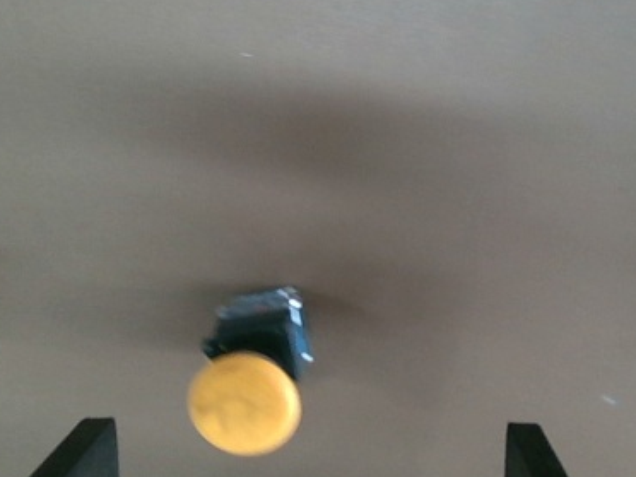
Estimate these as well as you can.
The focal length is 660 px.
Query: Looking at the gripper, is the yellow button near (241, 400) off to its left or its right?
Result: Confirmed: left.
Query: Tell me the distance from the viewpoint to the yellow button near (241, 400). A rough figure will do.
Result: 23 cm or so.
